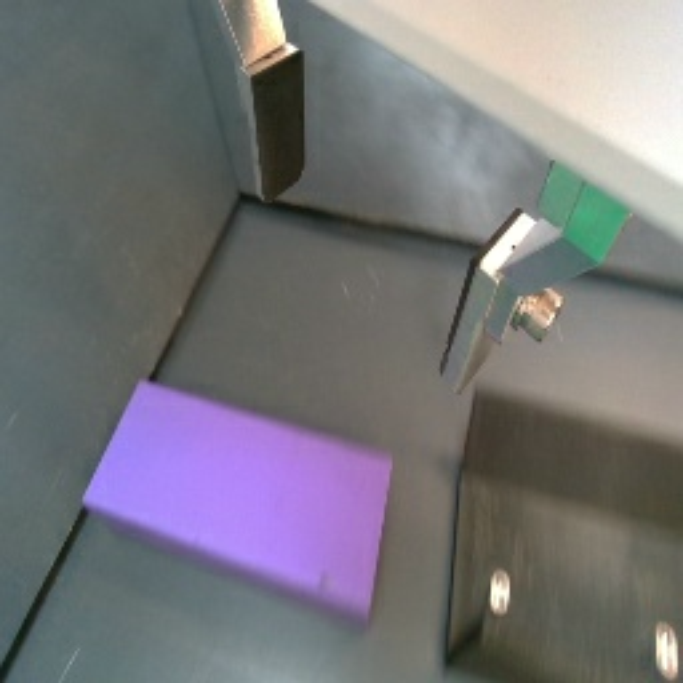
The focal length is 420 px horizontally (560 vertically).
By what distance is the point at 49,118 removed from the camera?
261mm

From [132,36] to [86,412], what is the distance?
215 millimetres

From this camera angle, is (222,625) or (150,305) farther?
(150,305)

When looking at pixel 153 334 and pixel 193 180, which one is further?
pixel 193 180

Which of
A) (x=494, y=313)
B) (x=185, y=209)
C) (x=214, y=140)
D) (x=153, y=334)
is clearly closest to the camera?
(x=494, y=313)

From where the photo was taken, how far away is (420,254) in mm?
334

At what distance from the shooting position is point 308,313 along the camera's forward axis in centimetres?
31.0

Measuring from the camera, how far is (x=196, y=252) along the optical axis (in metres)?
0.32

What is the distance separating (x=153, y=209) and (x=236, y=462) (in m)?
0.17

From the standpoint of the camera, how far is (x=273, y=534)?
20.1 cm

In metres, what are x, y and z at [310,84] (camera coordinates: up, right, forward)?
(0.159, -0.019, 0.340)

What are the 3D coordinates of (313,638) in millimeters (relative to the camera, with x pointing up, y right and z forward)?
(-112, -10, 211)

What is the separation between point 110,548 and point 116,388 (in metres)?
0.07

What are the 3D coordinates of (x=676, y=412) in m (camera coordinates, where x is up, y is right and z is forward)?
(-0.032, 0.217, 0.262)

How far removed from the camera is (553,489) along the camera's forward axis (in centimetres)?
23.0

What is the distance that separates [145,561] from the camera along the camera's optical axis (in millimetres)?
231

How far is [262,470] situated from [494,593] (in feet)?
0.41

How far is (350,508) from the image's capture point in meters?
0.20

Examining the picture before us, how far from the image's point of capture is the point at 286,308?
31.2cm

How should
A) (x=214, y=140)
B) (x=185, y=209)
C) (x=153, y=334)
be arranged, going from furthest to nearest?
(x=214, y=140) → (x=185, y=209) → (x=153, y=334)

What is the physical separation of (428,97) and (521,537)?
244mm

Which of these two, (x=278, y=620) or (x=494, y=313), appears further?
(x=278, y=620)

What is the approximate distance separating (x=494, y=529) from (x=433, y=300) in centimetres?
13.2
